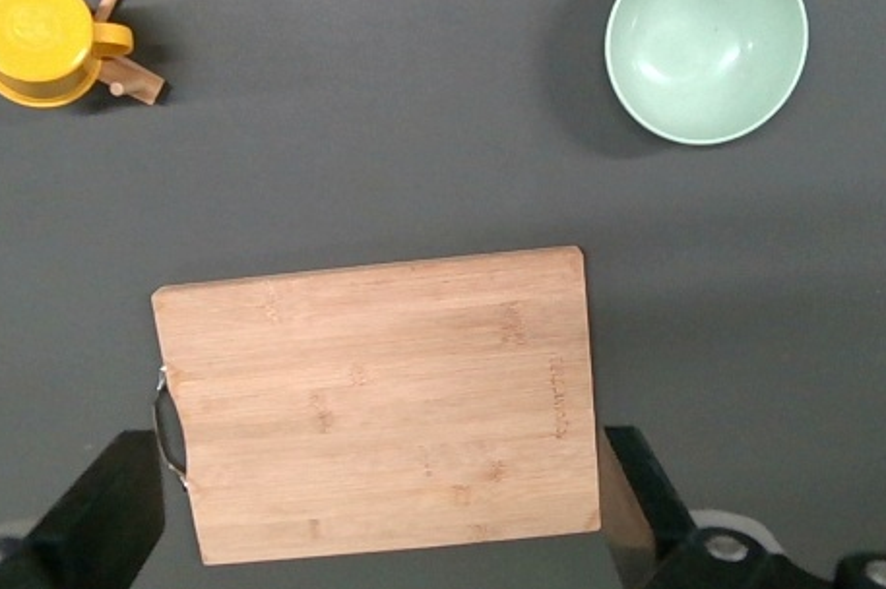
Operator: On which side, left or right, of the fingers is the yellow cup?
Robot: The answer is left.
Operator: On which side, left or right, of the fingers is the wooden cutting board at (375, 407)?
Robot: The answer is left.
Operator: How far does the hand need to go straight ahead to be even with the wooden cutting board? Use centimetres.
Robot: Something like 41.5cm.
